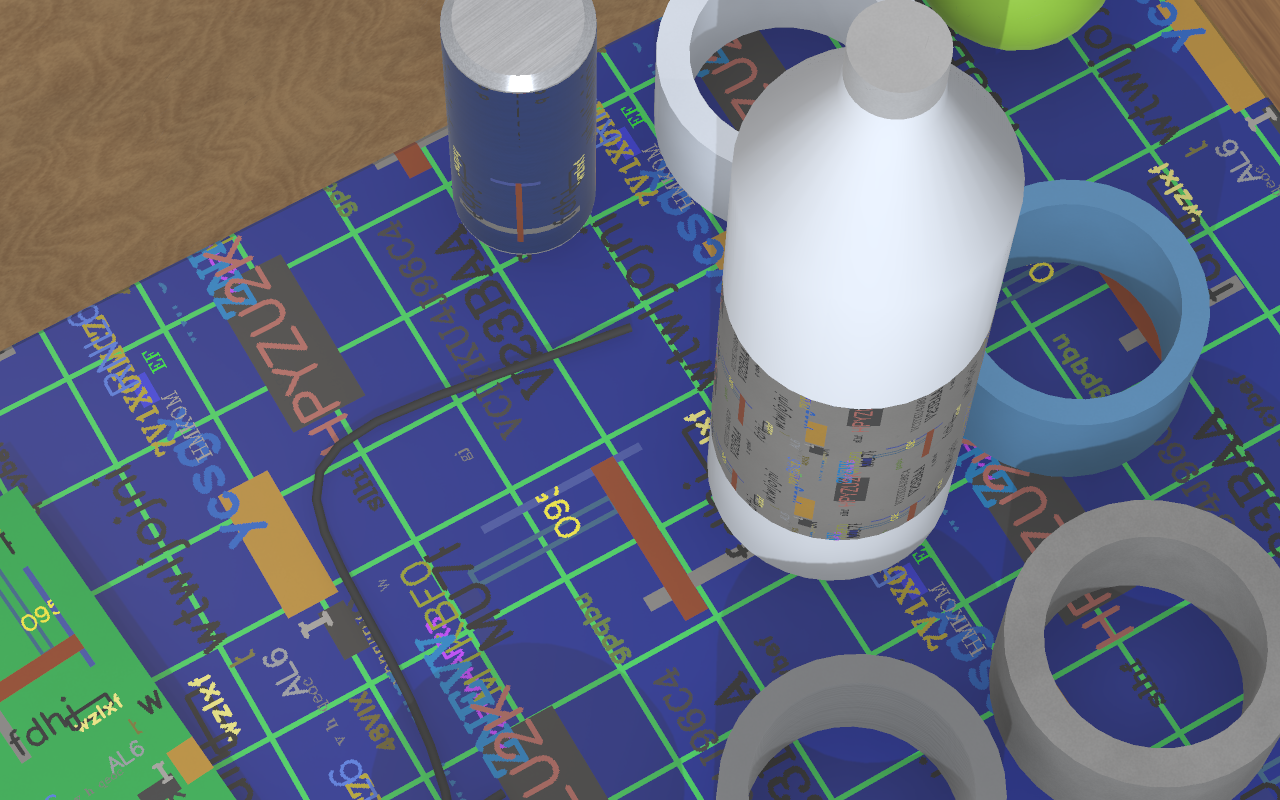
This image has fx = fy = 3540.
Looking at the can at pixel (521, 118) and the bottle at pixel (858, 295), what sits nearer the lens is the bottle.
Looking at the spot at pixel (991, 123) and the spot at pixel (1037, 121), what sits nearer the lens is the spot at pixel (991, 123).
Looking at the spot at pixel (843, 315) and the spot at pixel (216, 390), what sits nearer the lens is the spot at pixel (843, 315).
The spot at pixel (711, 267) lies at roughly 1.31 m from the camera.
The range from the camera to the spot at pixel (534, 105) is 1.20 m.
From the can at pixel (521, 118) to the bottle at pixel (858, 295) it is 0.20 m.
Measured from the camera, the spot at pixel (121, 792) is 1.21 m away.
